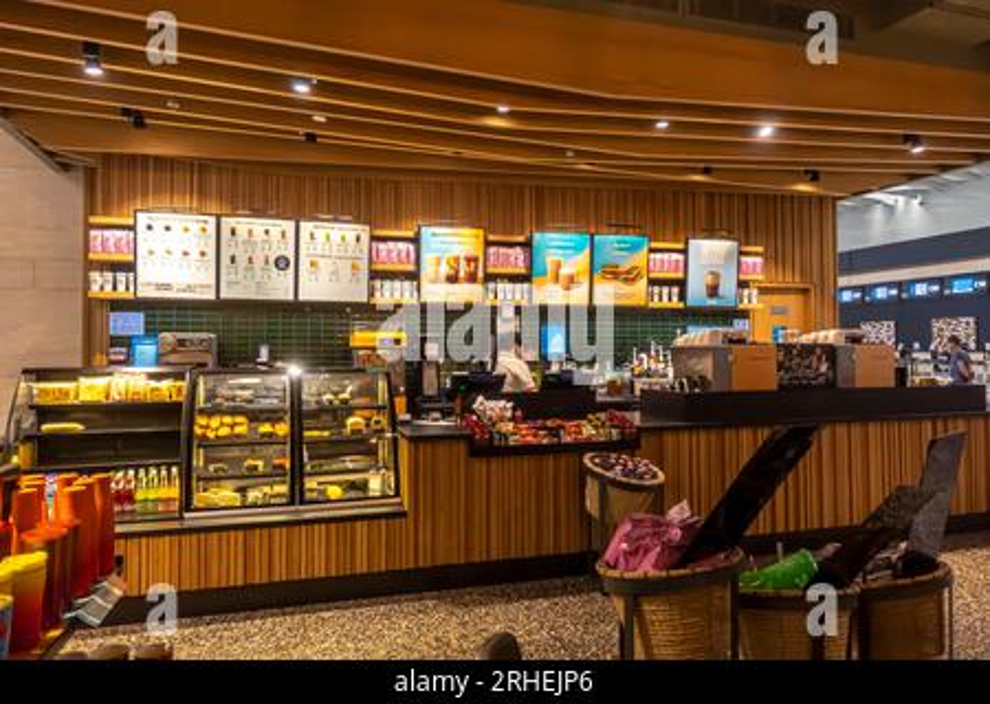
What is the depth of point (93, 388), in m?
4.111
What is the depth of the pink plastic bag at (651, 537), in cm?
240.2
